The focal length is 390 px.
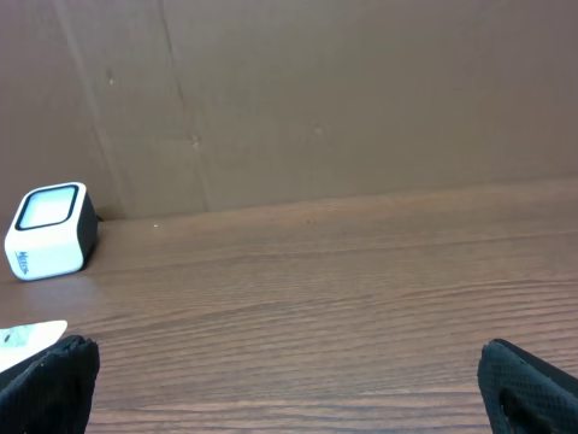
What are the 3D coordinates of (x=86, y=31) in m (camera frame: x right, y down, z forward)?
(-0.283, -0.258, 0.544)

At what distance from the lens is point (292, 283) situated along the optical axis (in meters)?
0.44

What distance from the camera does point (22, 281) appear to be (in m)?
0.52

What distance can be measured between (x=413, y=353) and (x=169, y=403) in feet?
0.67

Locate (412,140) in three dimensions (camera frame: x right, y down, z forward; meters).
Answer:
(0.193, -0.120, 0.608)

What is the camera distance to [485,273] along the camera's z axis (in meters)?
0.41

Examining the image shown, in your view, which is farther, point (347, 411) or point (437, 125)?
point (437, 125)

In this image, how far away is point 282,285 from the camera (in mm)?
442

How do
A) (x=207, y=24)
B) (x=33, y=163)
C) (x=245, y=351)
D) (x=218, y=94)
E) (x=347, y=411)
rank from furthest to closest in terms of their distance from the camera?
(x=33, y=163) → (x=218, y=94) → (x=207, y=24) → (x=245, y=351) → (x=347, y=411)

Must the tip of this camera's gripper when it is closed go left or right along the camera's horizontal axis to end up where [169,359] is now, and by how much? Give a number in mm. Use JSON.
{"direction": "left", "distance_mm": 111}

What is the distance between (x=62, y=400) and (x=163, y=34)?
56.1cm

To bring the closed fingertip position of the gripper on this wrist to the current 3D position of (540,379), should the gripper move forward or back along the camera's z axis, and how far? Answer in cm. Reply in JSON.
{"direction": "back", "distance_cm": 2.3}

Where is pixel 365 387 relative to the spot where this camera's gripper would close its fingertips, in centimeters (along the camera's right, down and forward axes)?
(5.8, 9.8, 20.8)

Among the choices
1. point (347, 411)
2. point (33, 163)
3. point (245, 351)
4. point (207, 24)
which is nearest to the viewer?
point (347, 411)

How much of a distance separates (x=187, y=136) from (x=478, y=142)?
0.46 metres

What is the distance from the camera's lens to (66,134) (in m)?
0.61

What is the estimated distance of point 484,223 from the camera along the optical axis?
51.1 cm

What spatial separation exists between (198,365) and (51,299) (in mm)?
244

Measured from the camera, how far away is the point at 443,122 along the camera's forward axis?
59.5 centimetres

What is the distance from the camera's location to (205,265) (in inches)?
19.76

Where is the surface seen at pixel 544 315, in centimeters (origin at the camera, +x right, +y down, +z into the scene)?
(23.2, 8.9, 34.9)

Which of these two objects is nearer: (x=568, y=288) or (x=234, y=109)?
(x=568, y=288)

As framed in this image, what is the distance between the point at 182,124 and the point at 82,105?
0.15 m

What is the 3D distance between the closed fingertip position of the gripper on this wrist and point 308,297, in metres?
0.33

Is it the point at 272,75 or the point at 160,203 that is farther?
the point at 160,203

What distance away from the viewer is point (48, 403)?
7.9 cm

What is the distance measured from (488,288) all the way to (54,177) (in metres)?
0.65
